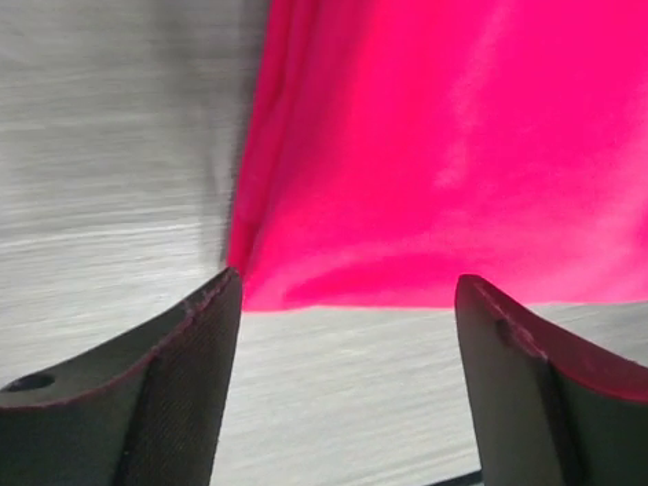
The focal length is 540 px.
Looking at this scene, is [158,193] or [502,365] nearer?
[502,365]

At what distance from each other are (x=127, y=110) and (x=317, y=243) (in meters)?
0.06

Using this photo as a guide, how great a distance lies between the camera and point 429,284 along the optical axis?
0.633 ft

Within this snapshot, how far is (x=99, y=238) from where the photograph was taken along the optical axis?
16.6 centimetres

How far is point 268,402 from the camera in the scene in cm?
24.1

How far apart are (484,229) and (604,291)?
0.08 m

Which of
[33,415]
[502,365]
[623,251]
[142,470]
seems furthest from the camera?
[623,251]

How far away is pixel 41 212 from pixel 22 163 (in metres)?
0.02

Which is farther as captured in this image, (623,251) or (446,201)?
(623,251)

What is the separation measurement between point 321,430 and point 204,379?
166 millimetres

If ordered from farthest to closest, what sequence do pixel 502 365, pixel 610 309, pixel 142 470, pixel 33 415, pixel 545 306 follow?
pixel 610 309, pixel 545 306, pixel 502 365, pixel 142 470, pixel 33 415

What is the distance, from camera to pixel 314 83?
137 mm

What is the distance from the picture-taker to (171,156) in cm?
15.6

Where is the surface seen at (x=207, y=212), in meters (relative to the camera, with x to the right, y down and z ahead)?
(-0.036, -0.010, 0.171)

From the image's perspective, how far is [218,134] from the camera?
0.510 ft

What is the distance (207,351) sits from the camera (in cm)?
11.6

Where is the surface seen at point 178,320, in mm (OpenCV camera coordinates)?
(-28, 15, 108)

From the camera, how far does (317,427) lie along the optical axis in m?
0.27

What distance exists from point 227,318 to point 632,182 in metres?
0.15

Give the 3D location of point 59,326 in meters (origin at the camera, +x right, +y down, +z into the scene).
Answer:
(-0.085, 0.027, 0.183)

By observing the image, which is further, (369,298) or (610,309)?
(610,309)

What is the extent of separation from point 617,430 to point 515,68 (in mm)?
114

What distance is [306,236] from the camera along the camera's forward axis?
0.16 metres
